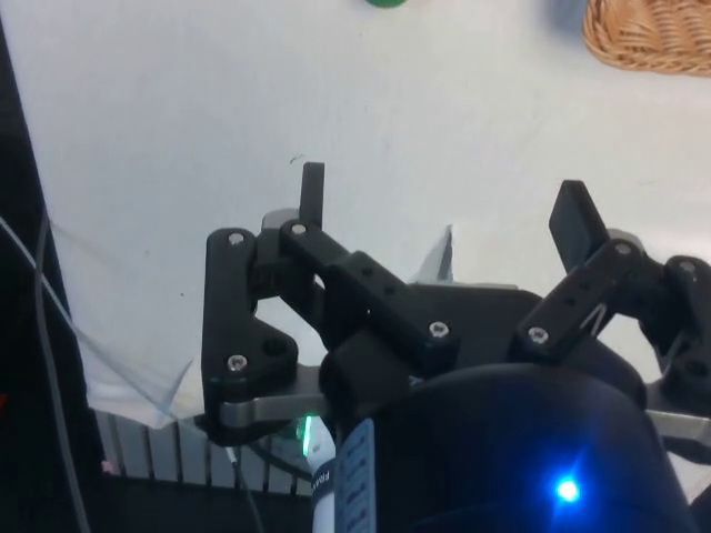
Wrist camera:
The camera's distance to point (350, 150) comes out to 22.4 inches.
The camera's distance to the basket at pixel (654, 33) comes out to 17.7 inches.
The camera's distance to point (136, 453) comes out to 35.8 inches.
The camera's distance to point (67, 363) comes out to 31.0 inches.
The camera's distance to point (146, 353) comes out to 30.1 inches.
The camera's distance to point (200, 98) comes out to 21.4 inches.
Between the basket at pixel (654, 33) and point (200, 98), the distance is 13.2 inches.
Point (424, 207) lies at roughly 23.8 inches from the camera.
